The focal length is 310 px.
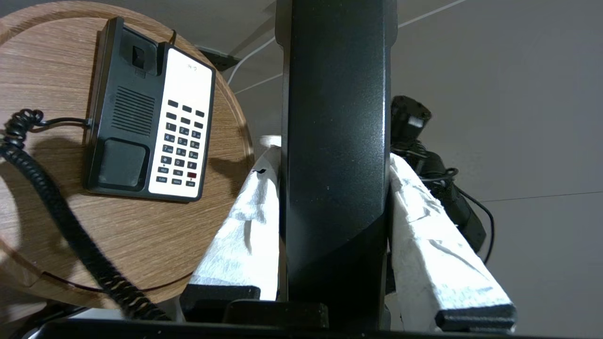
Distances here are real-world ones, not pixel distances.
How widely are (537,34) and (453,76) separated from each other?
0.183 metres

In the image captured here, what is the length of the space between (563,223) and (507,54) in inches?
15.88

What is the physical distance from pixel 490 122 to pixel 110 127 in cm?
78.2

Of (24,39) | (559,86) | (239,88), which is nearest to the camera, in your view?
(24,39)

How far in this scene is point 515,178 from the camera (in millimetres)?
707

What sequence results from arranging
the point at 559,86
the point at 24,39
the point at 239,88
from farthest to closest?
the point at 239,88, the point at 559,86, the point at 24,39

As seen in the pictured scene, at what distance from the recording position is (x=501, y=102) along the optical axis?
719 millimetres

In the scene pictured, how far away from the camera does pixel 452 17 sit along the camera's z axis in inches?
30.42

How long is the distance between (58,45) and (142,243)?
0.268 meters

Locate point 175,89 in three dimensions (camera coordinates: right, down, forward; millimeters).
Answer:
(-182, -121, 436)

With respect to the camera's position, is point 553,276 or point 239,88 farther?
point 239,88

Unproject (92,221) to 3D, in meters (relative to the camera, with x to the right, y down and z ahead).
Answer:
(-0.259, 0.059, 0.374)

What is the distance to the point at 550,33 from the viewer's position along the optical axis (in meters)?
0.660

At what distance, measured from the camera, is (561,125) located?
65.7 centimetres

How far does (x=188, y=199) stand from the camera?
45.8 cm

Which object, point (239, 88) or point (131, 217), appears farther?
point (239, 88)

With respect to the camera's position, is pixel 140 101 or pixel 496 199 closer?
pixel 140 101

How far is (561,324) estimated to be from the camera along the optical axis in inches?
26.29

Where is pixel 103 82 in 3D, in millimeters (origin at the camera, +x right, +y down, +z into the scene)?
(-243, -112, 370)

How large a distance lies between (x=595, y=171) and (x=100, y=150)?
35.12 inches

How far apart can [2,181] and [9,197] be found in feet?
0.054

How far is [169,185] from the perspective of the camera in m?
0.429

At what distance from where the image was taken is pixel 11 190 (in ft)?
1.046
